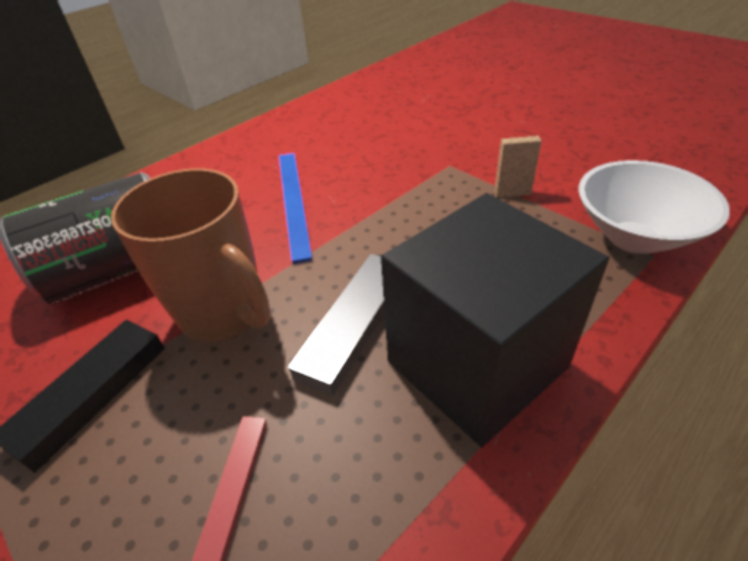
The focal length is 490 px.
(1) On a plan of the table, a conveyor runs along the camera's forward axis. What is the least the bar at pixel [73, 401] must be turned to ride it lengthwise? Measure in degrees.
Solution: 33°
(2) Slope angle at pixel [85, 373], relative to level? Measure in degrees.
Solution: 0°
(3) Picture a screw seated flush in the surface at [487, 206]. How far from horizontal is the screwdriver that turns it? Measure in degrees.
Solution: 90°
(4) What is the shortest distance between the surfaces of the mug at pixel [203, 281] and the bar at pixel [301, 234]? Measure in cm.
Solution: 4 cm
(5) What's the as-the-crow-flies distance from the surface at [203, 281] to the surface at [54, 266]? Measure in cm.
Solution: 13 cm
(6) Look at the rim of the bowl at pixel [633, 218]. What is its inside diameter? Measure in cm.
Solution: 10 cm
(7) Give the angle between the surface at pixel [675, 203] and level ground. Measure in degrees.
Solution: 51°
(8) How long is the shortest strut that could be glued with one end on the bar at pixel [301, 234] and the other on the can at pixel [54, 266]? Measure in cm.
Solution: 9 cm
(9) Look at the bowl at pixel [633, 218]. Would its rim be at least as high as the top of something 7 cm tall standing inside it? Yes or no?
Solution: no
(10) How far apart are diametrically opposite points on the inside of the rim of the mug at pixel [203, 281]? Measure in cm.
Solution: 7 cm
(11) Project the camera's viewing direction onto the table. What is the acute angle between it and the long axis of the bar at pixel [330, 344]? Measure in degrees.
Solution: 29°
